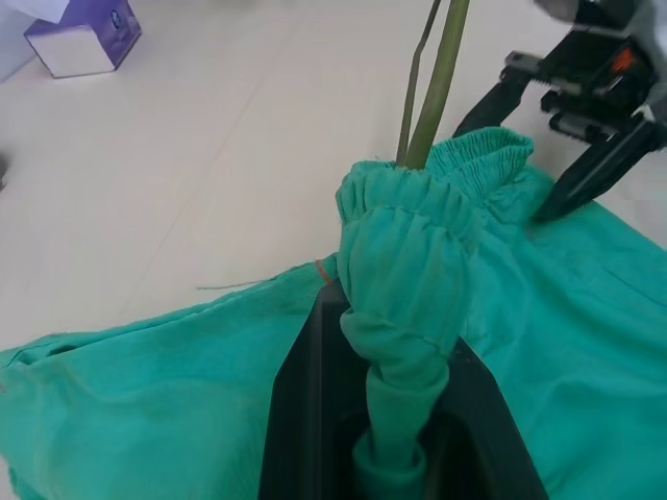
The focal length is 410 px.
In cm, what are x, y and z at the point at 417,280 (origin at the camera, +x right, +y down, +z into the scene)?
(1.2, 0.4, 6.0)

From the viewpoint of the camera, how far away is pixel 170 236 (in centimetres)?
32.0

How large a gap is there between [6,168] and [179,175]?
20.0 centimetres

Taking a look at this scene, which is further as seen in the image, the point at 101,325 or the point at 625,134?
the point at 101,325

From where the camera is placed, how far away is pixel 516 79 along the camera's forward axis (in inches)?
9.86

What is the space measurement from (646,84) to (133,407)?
284 mm

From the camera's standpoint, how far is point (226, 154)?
0.373 m

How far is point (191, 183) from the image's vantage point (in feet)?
1.164

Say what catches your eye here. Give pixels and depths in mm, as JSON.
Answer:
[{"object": "bunched waistband", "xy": [402, 313], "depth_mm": 59}]

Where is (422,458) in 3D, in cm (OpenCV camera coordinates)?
(1.3, 2.9, 5.8)

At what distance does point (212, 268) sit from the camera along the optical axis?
0.974ft

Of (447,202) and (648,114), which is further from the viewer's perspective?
(648,114)

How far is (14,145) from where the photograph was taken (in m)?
0.435

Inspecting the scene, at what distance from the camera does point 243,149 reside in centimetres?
37.5

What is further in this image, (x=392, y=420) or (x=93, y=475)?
(x=93, y=475)

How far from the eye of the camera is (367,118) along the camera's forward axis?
378mm

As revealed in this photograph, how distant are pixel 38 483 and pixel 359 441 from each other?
0.178 metres

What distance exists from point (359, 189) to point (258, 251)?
0.777 feet
